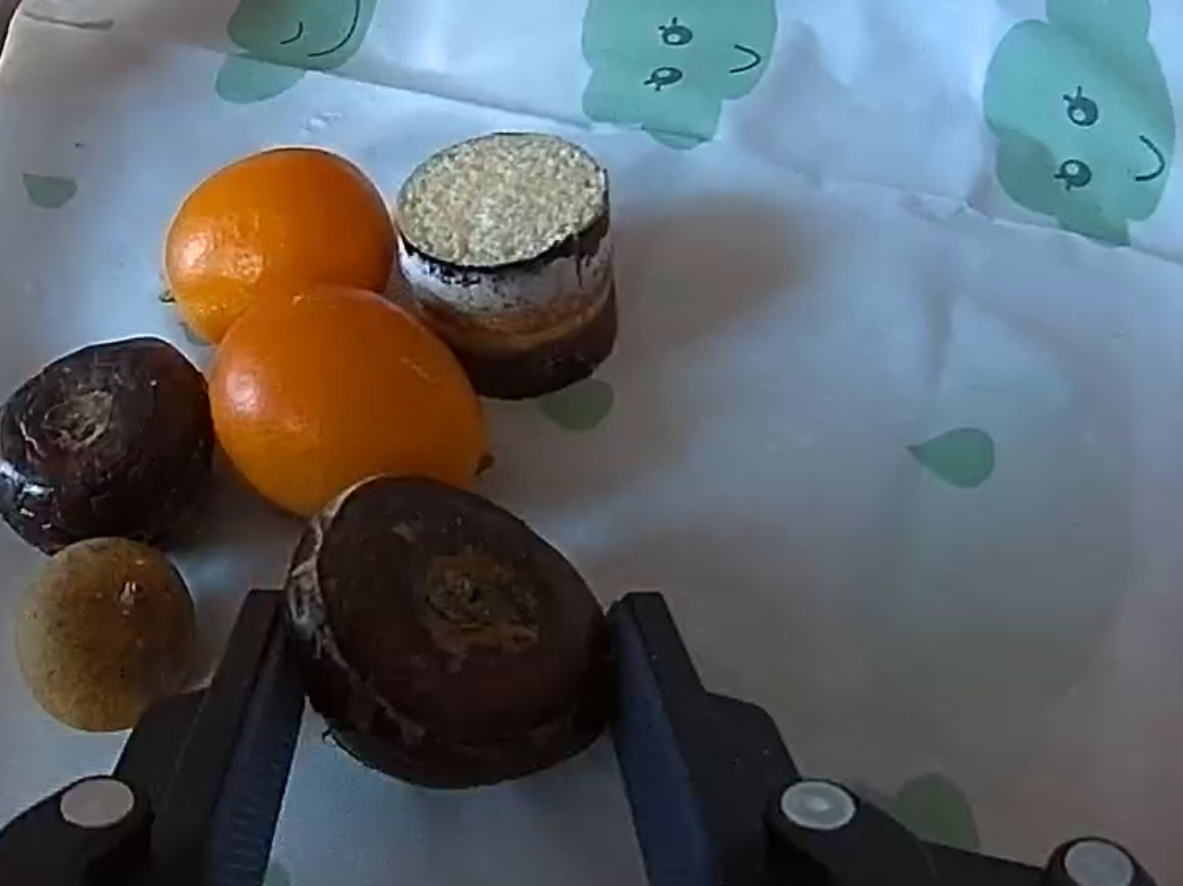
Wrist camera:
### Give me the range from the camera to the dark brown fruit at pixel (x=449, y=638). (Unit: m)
0.105 m

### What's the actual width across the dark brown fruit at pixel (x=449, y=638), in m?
0.035 m

